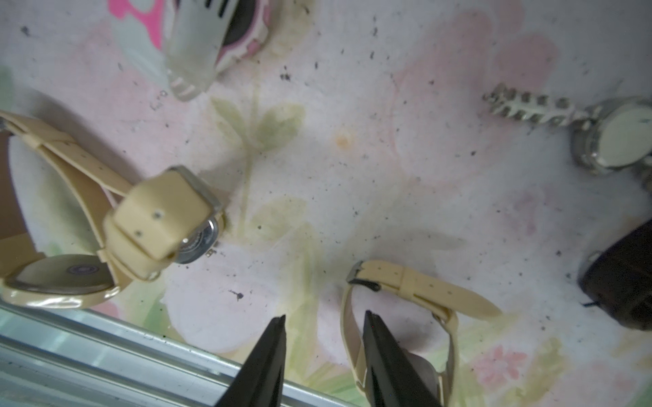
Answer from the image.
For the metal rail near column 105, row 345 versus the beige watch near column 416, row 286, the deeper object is the metal rail.
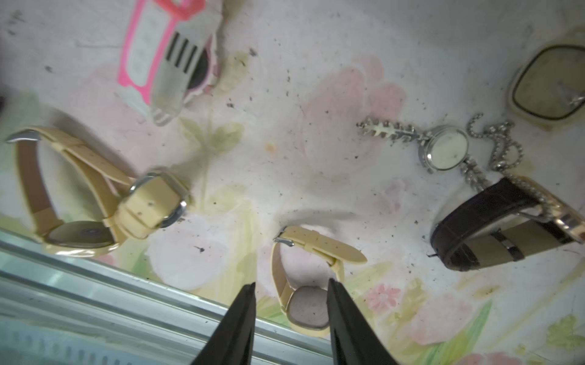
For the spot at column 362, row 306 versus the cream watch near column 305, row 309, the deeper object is the spot at column 362, row 306.
